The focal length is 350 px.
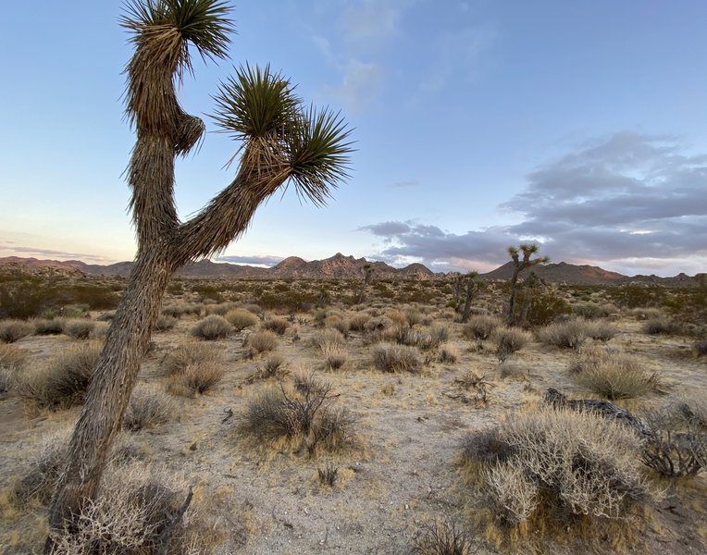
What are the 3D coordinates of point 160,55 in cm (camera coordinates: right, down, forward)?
(-179, -207, 326)

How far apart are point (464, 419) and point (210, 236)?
196 inches

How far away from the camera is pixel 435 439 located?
5141 millimetres

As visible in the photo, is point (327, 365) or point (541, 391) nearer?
point (541, 391)

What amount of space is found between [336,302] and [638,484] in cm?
2142

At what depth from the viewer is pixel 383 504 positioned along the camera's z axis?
12.1 feet

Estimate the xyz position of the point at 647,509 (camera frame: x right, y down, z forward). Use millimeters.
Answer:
(2768, 2184, 3307)

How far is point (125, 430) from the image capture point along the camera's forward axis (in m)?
5.07

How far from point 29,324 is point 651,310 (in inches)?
1083

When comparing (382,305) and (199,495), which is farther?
(382,305)

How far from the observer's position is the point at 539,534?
3123 millimetres

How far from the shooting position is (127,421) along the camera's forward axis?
16.9 feet

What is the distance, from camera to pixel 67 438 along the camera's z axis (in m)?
3.96

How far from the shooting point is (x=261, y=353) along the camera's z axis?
33.1 ft

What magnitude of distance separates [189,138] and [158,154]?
0.42 metres

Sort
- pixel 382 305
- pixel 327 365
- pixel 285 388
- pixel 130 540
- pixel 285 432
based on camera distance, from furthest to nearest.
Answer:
1. pixel 382 305
2. pixel 327 365
3. pixel 285 388
4. pixel 285 432
5. pixel 130 540

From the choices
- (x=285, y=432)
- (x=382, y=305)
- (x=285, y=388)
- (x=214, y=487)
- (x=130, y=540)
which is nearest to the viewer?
(x=130, y=540)

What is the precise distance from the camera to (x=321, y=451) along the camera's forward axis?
463 cm

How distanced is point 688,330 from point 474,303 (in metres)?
13.4

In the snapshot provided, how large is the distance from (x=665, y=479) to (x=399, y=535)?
298 centimetres

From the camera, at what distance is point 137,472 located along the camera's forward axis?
11.0 ft

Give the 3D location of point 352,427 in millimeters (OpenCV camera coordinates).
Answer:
(-21, 2318, 5410)

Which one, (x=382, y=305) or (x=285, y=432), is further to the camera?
(x=382, y=305)
